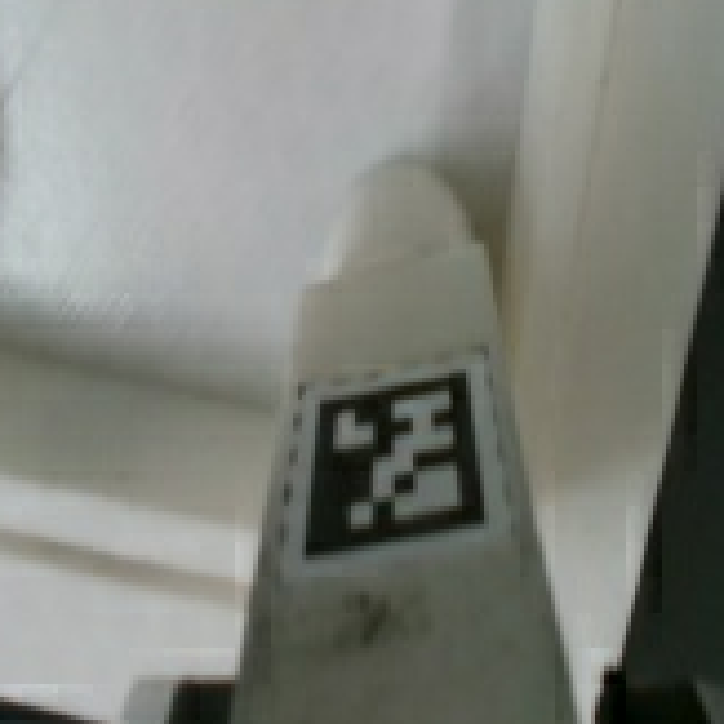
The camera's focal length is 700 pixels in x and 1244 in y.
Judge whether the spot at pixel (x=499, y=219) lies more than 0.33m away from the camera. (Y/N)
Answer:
N.
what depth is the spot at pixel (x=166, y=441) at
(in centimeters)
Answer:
The spot at pixel (x=166, y=441) sits about 14.3cm away.
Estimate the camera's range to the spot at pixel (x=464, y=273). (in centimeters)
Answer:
Looks like 10.4cm.
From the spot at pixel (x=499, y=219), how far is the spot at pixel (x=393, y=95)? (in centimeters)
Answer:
That's roughly 2.6cm.
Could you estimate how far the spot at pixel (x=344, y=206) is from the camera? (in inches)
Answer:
The depth is 5.5in.
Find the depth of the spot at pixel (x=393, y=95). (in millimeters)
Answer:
I'd estimate 135mm.
